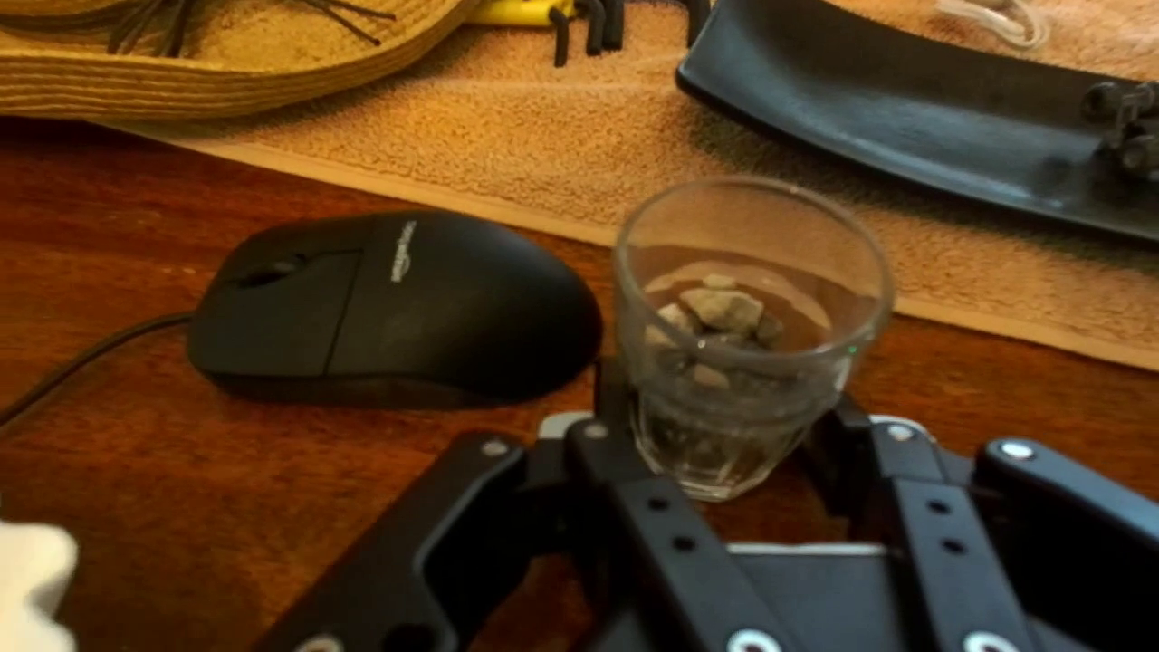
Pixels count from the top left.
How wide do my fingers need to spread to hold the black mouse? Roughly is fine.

about 5 cm

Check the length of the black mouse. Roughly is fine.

about 11 cm

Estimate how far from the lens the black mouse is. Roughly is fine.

about 16 cm

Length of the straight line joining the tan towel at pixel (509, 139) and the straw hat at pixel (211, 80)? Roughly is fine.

about 10 cm

